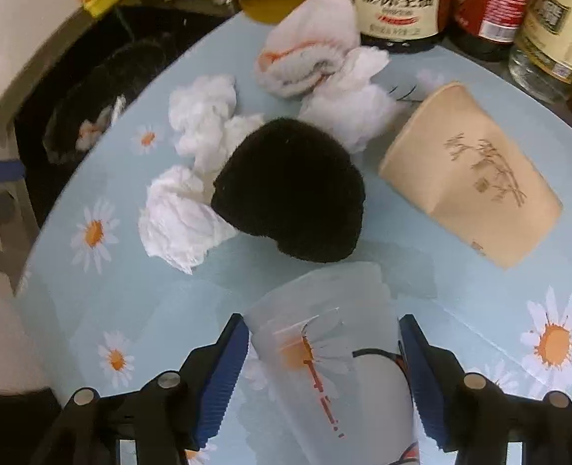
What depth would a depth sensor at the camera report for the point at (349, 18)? Close to 15.7 centimeters.
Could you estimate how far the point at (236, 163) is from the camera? Maybe 14.0 centimeters.
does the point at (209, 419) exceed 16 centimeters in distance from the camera no
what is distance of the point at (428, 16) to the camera I'd estimate 16.9 centimeters.
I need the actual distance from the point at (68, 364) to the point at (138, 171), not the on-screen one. Roughly 17.1 centimeters in a straight line.
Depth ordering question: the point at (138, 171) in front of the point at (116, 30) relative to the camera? yes
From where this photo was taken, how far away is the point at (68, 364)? Roughly 19.0 centimeters from the viewpoint.
